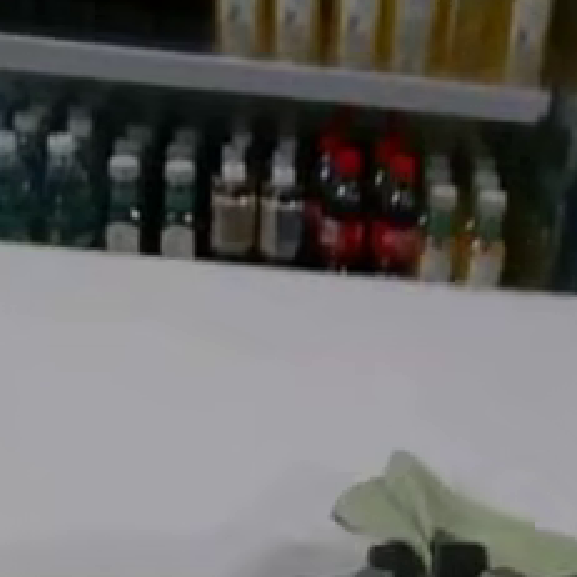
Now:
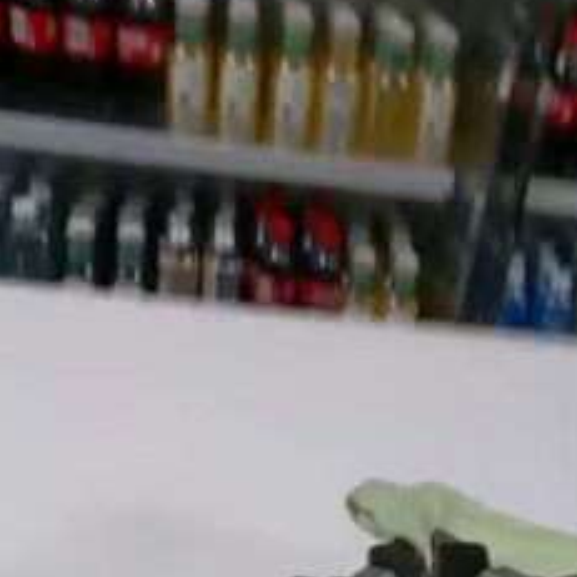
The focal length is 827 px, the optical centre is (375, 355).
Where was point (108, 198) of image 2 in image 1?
[157, 130]
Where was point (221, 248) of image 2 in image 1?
[280, 186]
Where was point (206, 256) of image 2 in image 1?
[263, 195]
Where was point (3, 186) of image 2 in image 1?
[39, 119]
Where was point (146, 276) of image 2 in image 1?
[197, 219]
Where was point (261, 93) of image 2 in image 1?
[322, 2]
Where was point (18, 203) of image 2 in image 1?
[55, 139]
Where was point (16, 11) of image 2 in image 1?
out of view
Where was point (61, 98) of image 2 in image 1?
[95, 15]
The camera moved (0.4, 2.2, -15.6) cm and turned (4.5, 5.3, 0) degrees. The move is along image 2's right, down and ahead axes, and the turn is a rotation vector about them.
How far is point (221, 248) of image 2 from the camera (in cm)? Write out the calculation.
Same point in image 1: (280, 186)
Lens distortion: small
With the camera's turn undone = (280, 186) rotated by (-4.5, -5.3, 0) degrees = (203, 251)
Shift in x = 203 - 221 = -18 px
Pixels from centre = 203 - 375 = -172 px
Depth = (focal length * move right - pixels from centre * move ahead) / shift = (827 * 0.4 - (-172) * (-15.6)) / (-18) = (330.8 - 2683.2) / (-18) = -2352.4 / (-18) = 130.7 cm
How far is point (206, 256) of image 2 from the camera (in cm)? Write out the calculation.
Same point in image 1: (263, 195)
Lens distortion: small
With the camera's turn undone = (263, 195) rotated by (-4.5, -5.3, 0) degrees = (186, 259)
Shift in x = 186 - 206 = -20 px
Pixels from centre = 186 - 375 = -189 px
Depth = (focal length * move right - pixels from centre * move ahead) / shift = (827 * 0.4 - (-189) * (-15.6)) / (-20) = (330.8 - 2948.4) / (-20) = -2617.6 / (-20) = 130.9 cm
